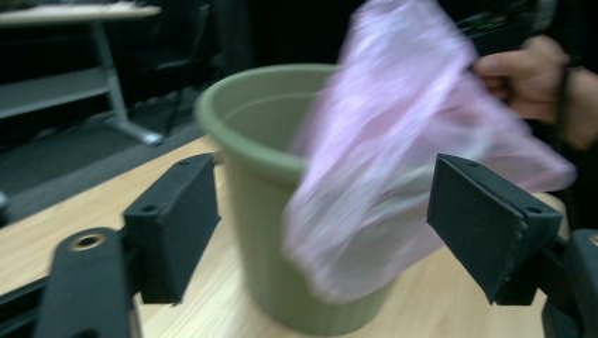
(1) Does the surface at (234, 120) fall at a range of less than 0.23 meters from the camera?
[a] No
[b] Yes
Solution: a
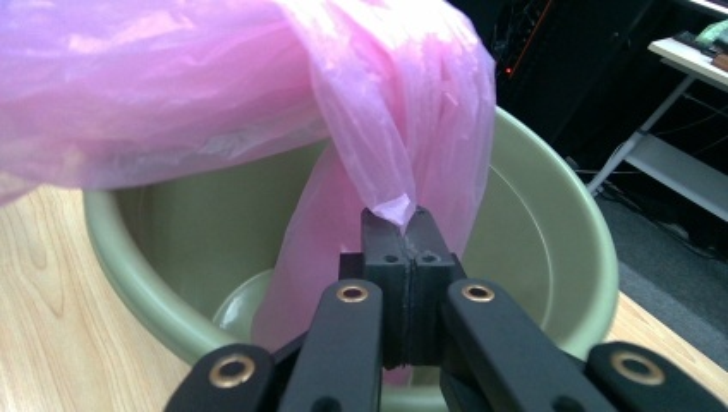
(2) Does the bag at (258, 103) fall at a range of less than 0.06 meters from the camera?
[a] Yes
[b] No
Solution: b
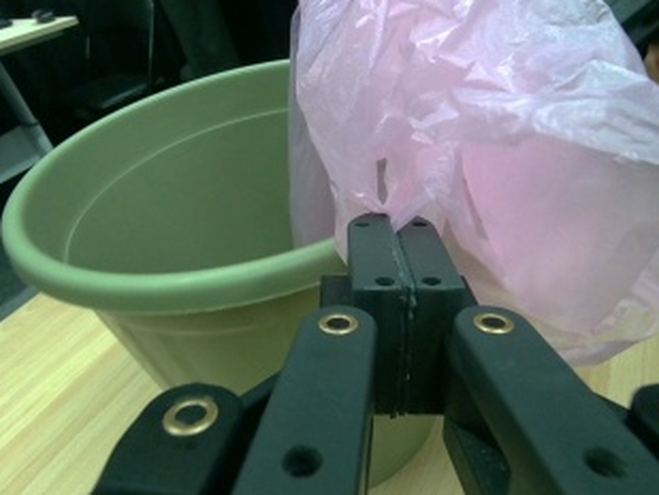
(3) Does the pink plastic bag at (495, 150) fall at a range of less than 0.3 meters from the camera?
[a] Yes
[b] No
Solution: a
